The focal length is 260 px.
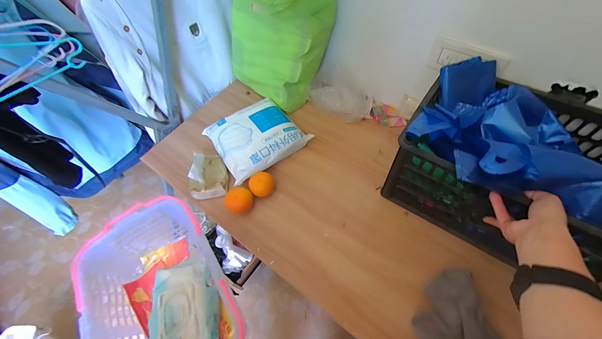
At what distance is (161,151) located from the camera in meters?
0.856

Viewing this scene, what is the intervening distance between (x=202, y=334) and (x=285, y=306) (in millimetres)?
863

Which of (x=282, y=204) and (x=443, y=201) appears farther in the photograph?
(x=282, y=204)

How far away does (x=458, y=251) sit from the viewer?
0.590 m

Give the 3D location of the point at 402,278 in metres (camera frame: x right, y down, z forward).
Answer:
(0.234, 0.252, 0.604)

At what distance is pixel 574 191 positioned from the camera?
418mm

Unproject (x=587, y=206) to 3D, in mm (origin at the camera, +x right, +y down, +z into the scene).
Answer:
(455, 59, 416)

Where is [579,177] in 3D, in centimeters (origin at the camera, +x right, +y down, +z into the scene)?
(43.2, 1.3, 40.6)

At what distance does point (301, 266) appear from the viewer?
2.072ft

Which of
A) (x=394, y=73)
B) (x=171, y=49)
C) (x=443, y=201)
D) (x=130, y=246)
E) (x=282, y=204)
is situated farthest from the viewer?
(x=394, y=73)

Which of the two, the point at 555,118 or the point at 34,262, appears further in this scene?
the point at 34,262

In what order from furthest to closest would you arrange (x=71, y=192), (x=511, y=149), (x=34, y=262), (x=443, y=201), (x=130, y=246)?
1. (x=34, y=262)
2. (x=71, y=192)
3. (x=443, y=201)
4. (x=130, y=246)
5. (x=511, y=149)

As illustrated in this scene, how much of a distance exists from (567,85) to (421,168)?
1.077ft

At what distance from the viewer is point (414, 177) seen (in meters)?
0.590

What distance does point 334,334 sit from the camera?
113.3 centimetres

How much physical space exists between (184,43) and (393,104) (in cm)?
69.2

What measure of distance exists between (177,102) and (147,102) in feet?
0.292

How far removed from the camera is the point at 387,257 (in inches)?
24.60

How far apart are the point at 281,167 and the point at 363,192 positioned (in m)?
0.237

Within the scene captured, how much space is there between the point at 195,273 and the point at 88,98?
0.630 meters

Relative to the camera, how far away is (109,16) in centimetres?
64.1

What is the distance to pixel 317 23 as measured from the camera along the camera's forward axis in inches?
26.46

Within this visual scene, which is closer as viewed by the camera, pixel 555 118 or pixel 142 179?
pixel 555 118
